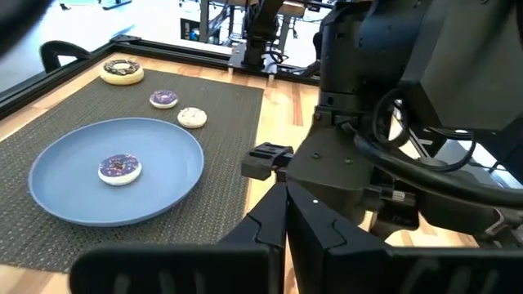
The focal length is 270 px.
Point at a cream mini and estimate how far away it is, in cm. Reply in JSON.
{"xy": [192, 116], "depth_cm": 50.3}
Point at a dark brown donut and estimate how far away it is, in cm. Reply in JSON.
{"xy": [123, 72], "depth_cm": 59.0}
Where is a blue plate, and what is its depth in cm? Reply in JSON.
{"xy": [74, 192], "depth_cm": 32.9}
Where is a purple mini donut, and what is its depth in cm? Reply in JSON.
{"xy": [119, 168], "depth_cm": 35.6}
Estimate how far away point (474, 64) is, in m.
0.129
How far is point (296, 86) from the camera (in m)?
0.749
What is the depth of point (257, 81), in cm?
73.6
